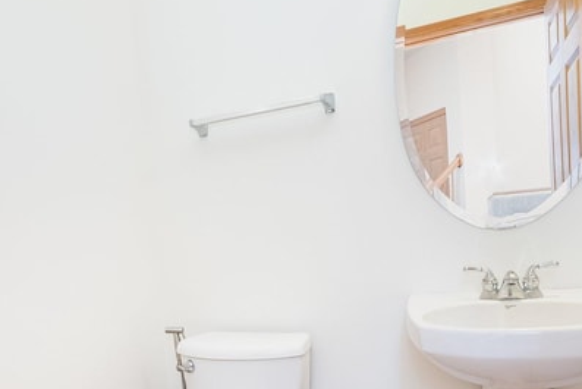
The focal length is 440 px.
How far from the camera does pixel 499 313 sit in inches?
42.4

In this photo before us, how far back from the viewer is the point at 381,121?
4.23ft

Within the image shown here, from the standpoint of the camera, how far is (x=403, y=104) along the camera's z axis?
4.10 ft

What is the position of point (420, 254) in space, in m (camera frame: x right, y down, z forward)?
(0.37, 0.17, 1.24)

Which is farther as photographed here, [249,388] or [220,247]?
[220,247]

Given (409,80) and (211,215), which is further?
(211,215)

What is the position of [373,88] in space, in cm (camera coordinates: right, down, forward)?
(24, -31, 130)

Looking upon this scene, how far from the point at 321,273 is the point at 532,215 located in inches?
24.7

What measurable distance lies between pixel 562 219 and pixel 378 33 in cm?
73

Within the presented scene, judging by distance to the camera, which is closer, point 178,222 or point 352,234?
point 352,234

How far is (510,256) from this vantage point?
1.16 meters

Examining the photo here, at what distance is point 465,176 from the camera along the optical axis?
1.21m

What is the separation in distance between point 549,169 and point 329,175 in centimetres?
61

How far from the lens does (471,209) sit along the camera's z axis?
1199 mm

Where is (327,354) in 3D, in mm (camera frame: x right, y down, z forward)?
(117, 503, 1354)

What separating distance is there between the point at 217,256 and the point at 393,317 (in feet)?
2.01

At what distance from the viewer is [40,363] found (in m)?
1.18

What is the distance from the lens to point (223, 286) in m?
1.49

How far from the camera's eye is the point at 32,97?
1.26 meters

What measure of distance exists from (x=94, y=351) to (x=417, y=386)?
958 mm

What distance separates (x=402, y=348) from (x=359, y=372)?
0.51 feet
